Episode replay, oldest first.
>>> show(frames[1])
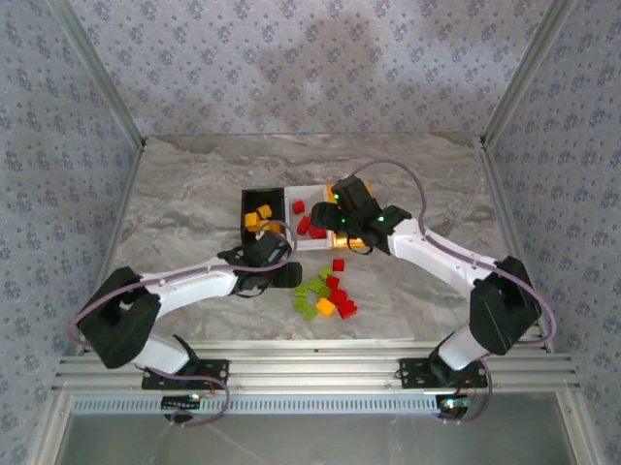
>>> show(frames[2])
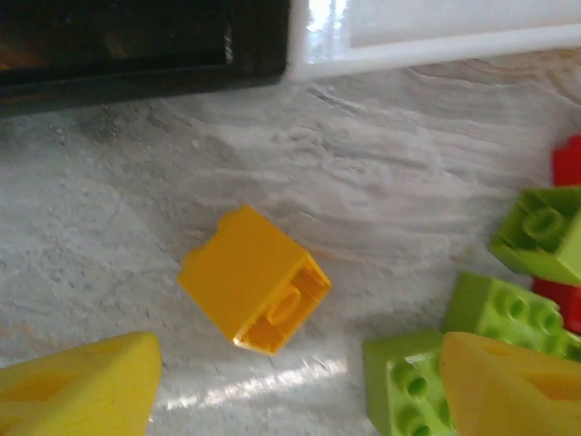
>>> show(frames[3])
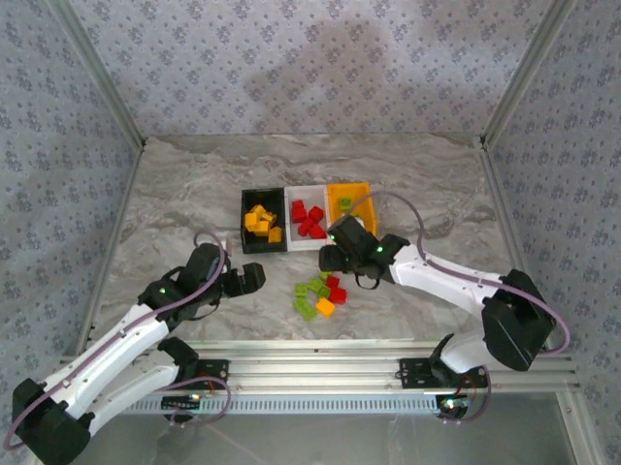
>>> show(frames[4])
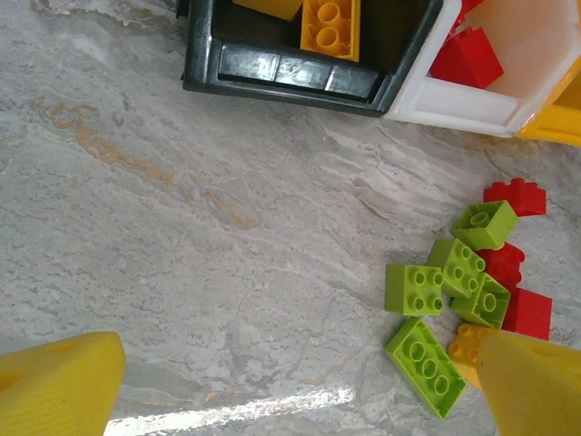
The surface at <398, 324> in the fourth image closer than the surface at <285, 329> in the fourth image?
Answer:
No
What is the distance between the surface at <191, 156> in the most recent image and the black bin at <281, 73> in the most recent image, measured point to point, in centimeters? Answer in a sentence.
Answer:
I get 6.6 centimetres.
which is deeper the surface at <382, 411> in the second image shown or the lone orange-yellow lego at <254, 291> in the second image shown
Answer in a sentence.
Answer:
The more distant is the surface at <382, 411> in the second image shown.
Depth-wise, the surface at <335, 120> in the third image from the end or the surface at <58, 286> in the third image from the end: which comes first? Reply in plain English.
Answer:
The surface at <58, 286> in the third image from the end, I think.
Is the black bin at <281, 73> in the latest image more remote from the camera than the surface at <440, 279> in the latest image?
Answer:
No
